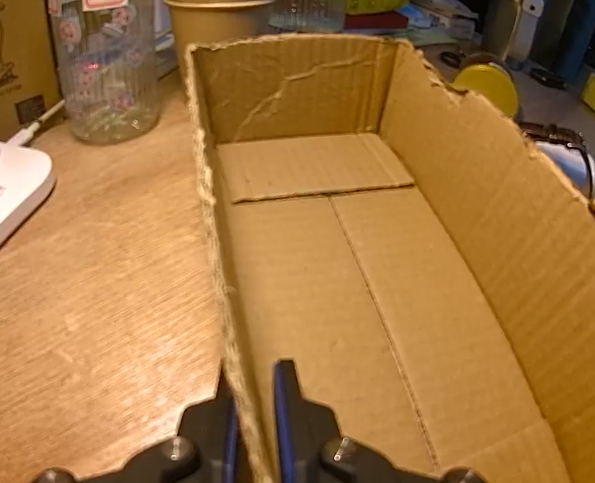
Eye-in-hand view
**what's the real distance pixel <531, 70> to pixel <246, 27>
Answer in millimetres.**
approximately 463 mm

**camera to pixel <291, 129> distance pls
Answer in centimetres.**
approximately 23.4 cm

